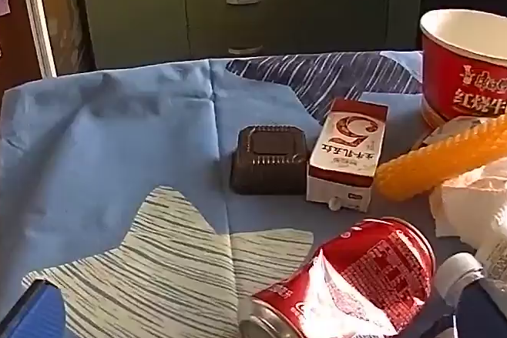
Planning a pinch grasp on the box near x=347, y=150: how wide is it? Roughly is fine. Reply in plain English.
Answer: That'd be about 51mm.
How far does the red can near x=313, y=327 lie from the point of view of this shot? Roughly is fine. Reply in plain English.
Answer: About 212mm from the camera.
